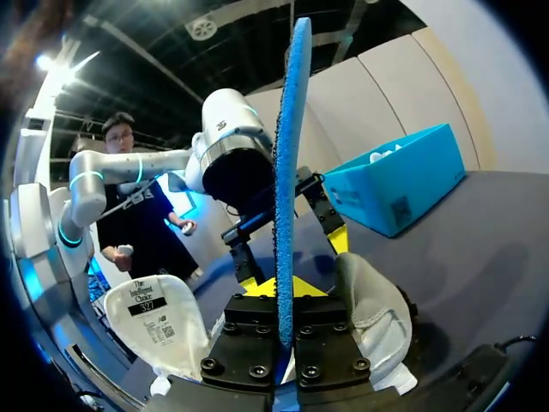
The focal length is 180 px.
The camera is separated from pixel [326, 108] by 1.66 meters.
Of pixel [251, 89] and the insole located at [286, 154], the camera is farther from pixel [251, 89].
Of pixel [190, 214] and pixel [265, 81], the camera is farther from pixel [265, 81].
